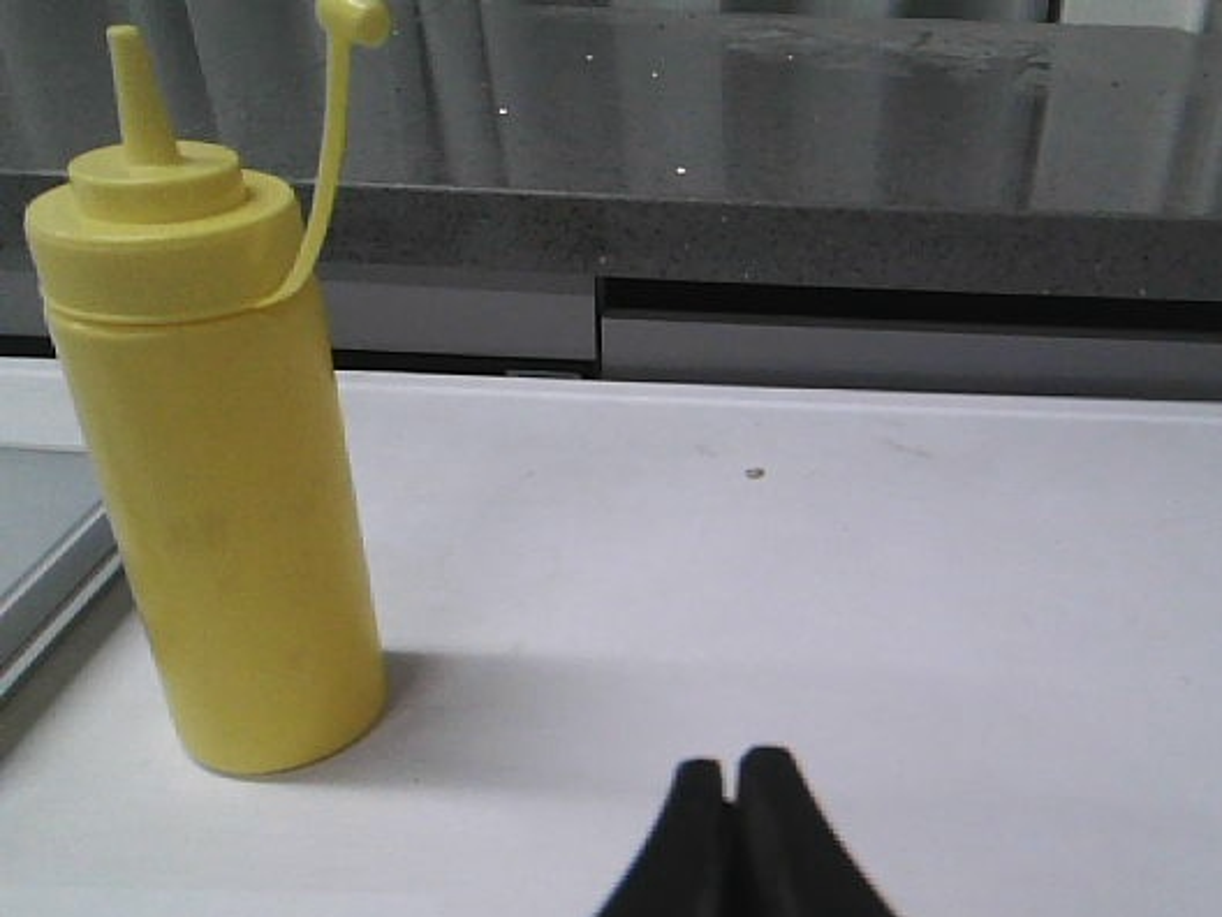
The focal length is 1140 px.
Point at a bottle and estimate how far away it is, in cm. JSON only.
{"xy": [172, 253], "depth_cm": 25.5}
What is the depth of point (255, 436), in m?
0.283
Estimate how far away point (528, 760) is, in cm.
34.6
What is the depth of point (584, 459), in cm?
50.9
